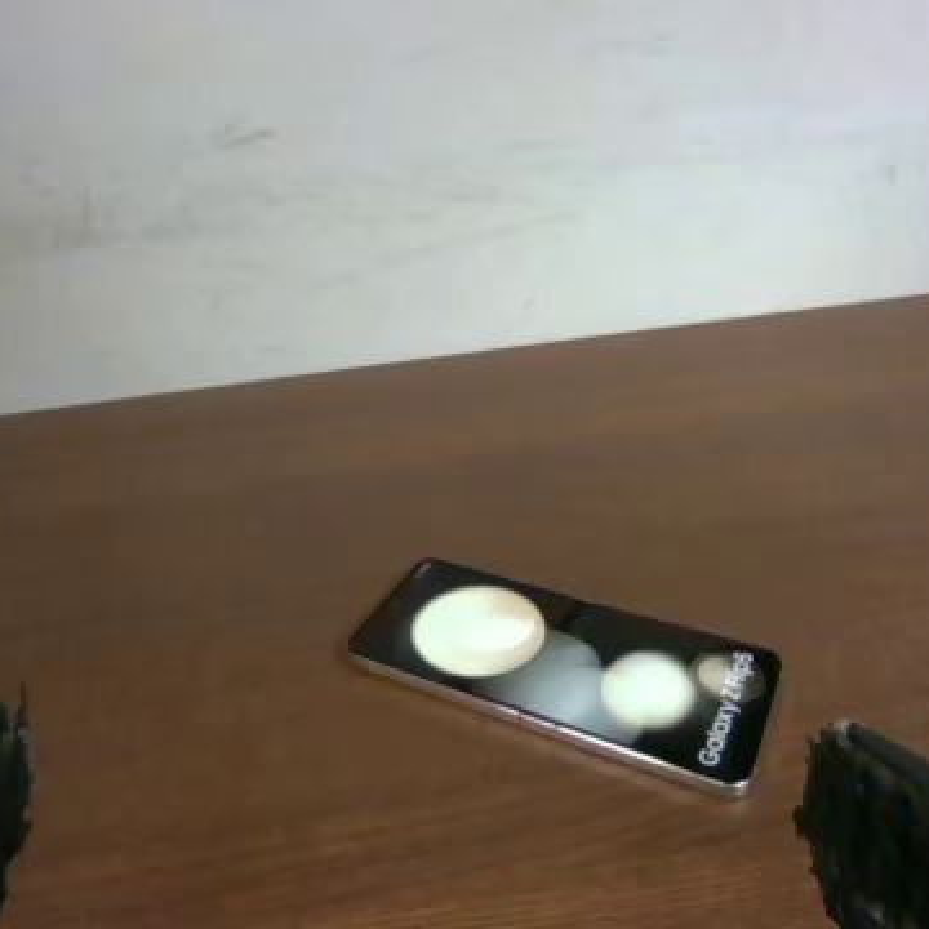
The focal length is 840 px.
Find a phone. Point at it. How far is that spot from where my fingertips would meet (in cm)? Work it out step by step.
Where the fingertips would meet: at (424, 762), depth: about 9.5 cm
Phone: at (628, 685), depth: about 32.2 cm
Ahead = object depth - fingertip depth = 32.2 - 9.5 = 22.7 cm
Right of the fingertips: about 7.6 cm
Down from the fingertips: about 5.0 cm
Straight-line distance = sqrt(ahead^2 + right^2 + down^2) = sqrt(22.7^2 + 7.6^2 + 5.0^2) = 24.5 cm
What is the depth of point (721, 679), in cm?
31.9
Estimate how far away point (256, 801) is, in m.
0.300
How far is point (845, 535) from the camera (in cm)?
39.9
